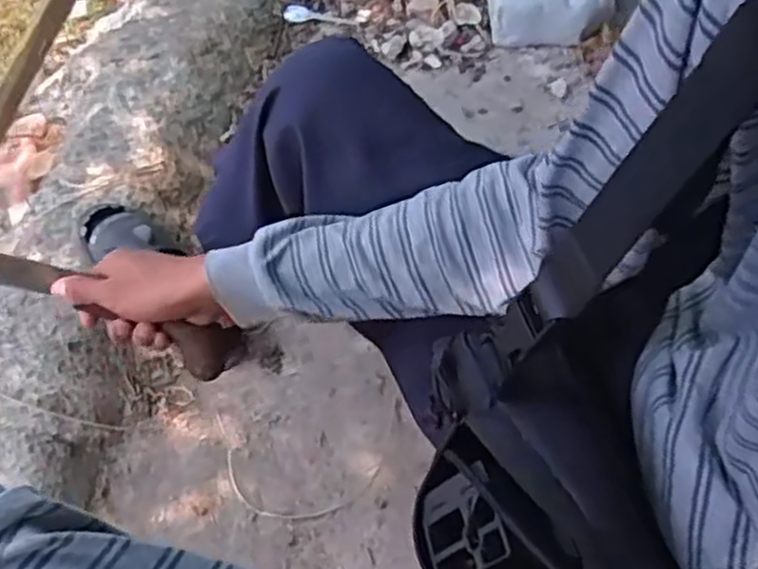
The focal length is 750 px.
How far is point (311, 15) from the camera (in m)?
1.52
